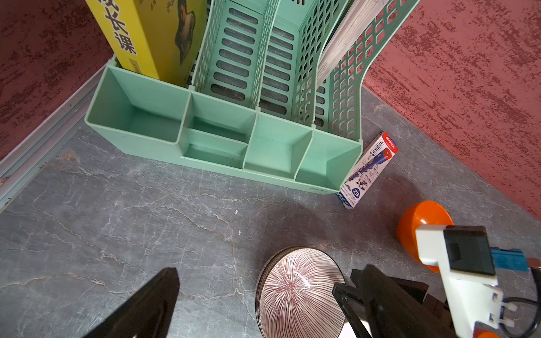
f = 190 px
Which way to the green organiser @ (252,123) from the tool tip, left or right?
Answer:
left
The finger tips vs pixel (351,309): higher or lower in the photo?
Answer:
higher
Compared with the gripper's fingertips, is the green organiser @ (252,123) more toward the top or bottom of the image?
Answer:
top
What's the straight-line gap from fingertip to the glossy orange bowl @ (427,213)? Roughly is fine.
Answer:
40 cm
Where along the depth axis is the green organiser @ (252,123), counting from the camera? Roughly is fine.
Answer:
25 cm
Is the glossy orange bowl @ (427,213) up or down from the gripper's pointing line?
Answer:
down
